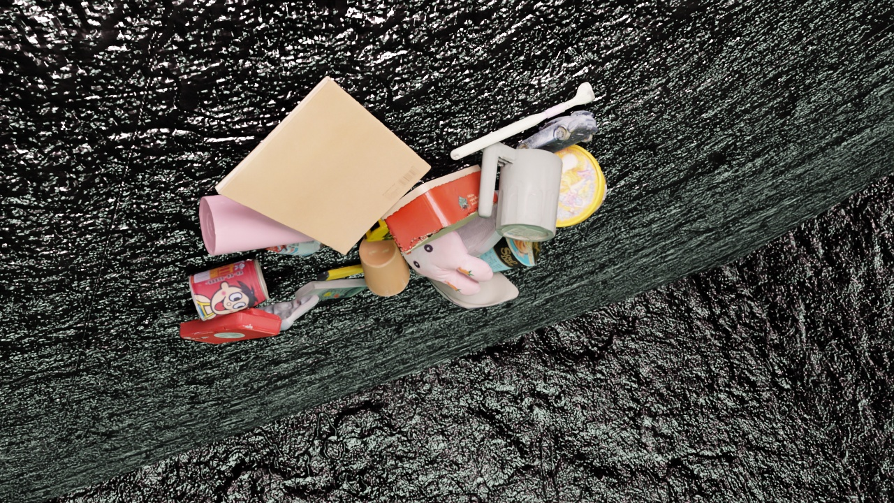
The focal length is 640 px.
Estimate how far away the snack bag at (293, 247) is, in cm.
88.8
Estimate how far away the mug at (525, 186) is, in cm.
83.9
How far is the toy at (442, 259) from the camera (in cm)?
98.8
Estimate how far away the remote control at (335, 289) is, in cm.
116.7
